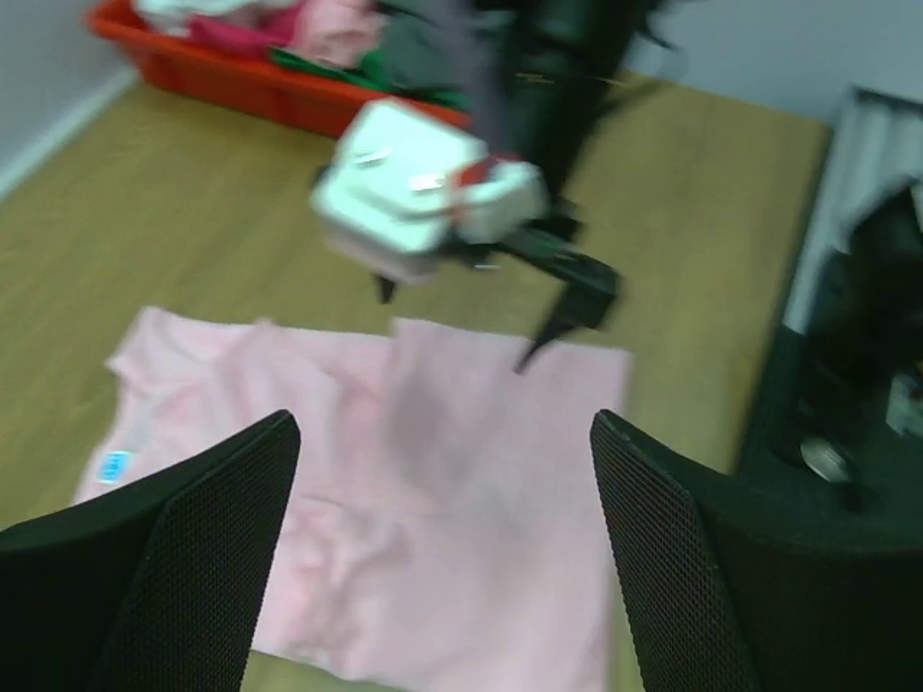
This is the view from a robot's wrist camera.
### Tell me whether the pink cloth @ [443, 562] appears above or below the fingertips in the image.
Below

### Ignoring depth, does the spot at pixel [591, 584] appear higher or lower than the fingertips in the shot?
Lower

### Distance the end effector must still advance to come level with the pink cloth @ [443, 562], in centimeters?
Roughly 5.1 centimeters

